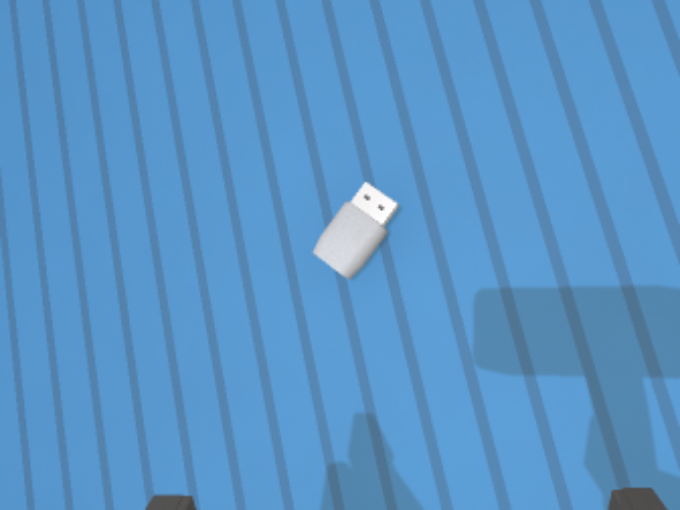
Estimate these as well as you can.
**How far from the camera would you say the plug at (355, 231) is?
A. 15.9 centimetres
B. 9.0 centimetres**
A

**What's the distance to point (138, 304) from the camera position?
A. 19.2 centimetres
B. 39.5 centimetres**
A

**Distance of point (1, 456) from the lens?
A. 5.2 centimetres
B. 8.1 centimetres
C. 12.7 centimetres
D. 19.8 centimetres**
D

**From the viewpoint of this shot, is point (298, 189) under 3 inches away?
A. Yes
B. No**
B

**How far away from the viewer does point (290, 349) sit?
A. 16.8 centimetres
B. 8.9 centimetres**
A

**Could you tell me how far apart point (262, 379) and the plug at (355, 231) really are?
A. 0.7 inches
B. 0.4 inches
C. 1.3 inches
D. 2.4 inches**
D

